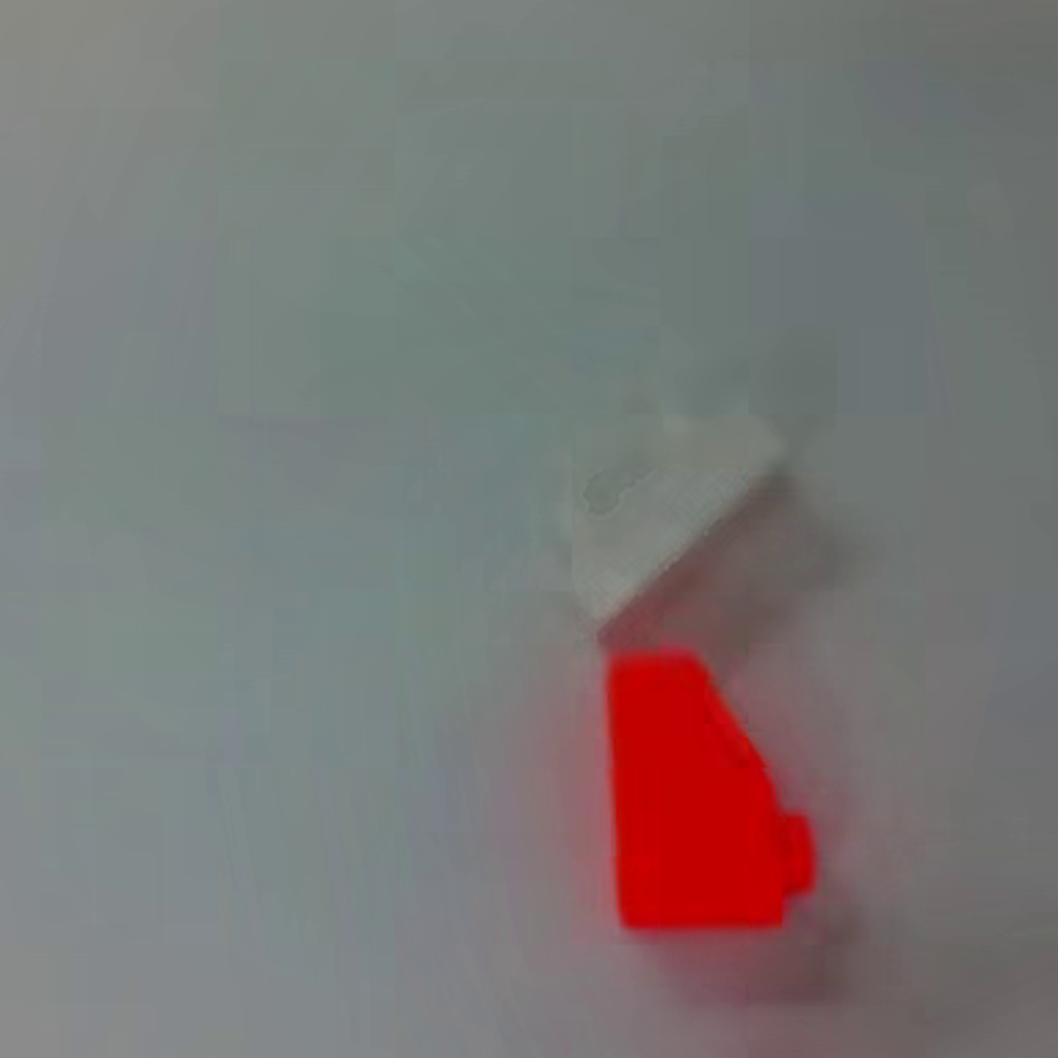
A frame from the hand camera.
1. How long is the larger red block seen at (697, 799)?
approx. 1.3 in
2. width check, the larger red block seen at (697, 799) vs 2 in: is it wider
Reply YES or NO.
NO
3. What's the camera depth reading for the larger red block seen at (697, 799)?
approx. 8.1 in
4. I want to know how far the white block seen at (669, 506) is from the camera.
approx. 8.3 in
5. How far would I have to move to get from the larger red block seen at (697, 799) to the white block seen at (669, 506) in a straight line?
approx. 1.4 in
